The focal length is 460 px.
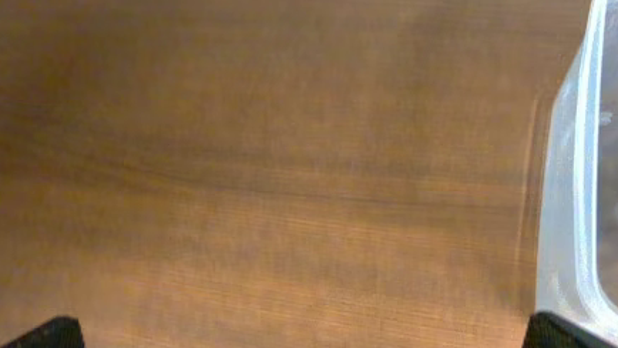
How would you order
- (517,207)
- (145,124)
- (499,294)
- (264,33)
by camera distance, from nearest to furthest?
(499,294) → (517,207) → (145,124) → (264,33)

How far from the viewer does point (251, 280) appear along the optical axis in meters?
0.294

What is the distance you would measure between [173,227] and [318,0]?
225mm

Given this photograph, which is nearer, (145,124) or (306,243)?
(306,243)

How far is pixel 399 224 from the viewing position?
11.76 inches

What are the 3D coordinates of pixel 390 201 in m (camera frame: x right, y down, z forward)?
(0.054, 0.018, 0.306)

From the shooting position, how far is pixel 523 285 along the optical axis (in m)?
0.272

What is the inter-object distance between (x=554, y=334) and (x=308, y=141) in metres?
0.260

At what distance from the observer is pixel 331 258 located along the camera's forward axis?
0.294 m

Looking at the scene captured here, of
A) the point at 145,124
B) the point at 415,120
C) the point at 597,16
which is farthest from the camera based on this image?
the point at 145,124

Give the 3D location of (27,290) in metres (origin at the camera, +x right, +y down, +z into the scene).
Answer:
(-0.191, 0.079, 0.310)

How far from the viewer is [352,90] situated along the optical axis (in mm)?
350

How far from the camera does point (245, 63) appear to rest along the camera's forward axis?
375 millimetres

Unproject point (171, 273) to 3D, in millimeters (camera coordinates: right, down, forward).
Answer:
(-90, 65, 303)

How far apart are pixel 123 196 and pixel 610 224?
12.72 inches

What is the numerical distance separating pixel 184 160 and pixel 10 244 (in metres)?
0.137

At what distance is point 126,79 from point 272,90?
0.127 metres

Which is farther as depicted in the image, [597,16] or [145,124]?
[145,124]

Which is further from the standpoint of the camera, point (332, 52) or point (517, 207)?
point (332, 52)

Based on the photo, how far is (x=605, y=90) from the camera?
30.7cm

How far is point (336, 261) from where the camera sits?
0.959 ft

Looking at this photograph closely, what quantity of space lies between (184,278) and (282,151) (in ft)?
0.360

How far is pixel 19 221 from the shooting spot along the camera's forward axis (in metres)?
0.335
